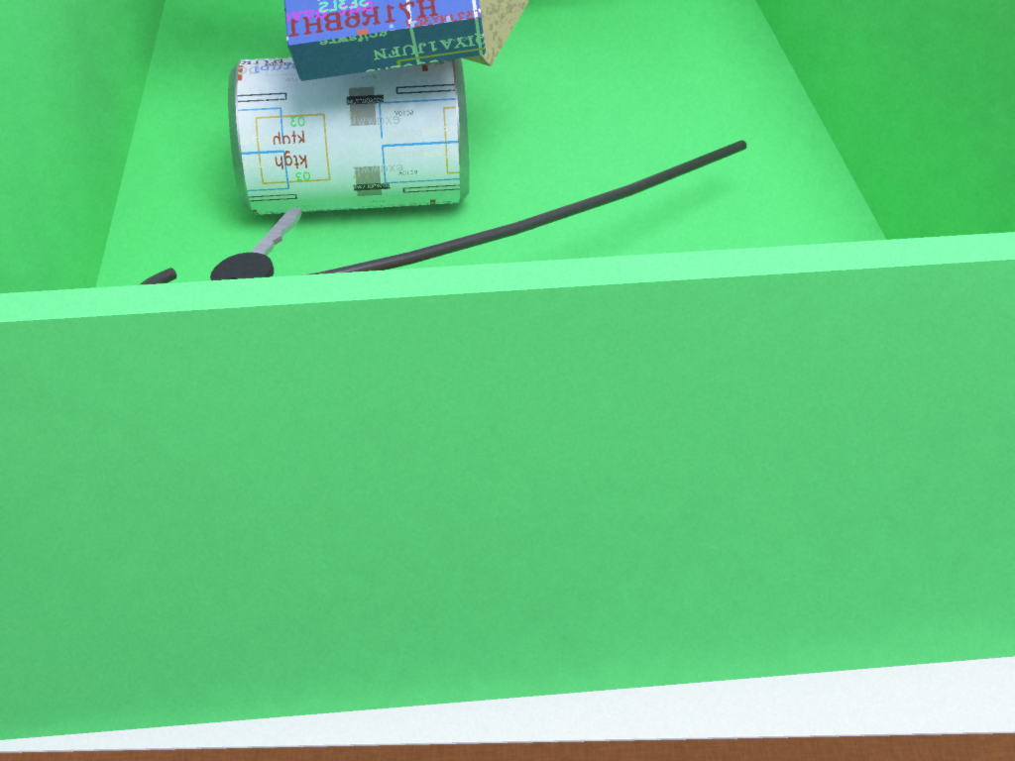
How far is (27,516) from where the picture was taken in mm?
359

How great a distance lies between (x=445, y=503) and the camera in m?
0.37

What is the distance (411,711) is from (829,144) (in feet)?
1.35

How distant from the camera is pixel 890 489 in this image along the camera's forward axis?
38.5cm

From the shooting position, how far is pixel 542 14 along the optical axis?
2.685ft

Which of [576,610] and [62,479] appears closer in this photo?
[62,479]

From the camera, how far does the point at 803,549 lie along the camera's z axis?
399mm

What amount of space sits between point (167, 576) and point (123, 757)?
2.856 feet

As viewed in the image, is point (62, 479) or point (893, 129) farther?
point (893, 129)

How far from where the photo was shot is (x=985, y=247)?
0.34 m

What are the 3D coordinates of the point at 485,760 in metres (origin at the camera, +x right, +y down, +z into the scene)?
(-0.020, 0.339, 1.162)

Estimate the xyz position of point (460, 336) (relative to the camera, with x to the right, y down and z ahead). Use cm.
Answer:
(-1.2, -1.1, 33.2)

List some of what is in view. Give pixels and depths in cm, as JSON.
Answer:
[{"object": "can", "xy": [348, 137], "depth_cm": 60.2}]

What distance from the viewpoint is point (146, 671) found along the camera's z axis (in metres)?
0.41

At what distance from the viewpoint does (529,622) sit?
41.0 centimetres

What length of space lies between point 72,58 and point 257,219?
0.371 feet

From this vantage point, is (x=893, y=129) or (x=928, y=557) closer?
(x=928, y=557)

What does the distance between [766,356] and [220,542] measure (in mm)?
162
